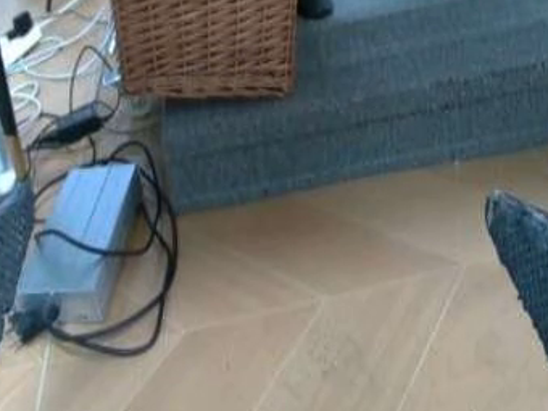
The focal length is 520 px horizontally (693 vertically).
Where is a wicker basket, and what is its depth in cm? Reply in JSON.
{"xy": [205, 28], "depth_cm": 84.4}
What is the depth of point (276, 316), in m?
0.730
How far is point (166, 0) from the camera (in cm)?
82.2
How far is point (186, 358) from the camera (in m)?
0.706
